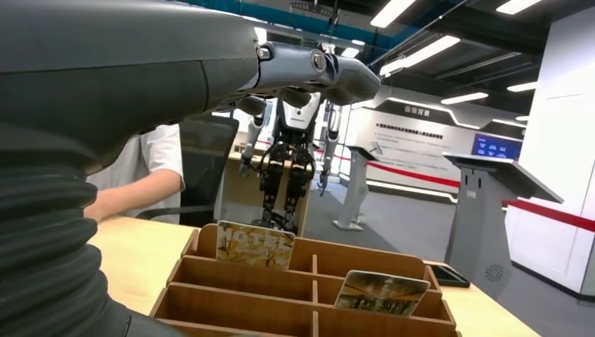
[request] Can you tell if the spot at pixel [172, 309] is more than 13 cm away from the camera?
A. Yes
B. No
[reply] A.
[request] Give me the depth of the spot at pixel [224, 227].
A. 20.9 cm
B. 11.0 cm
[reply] A.
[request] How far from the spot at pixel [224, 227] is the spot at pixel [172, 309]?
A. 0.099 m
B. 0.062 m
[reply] B.
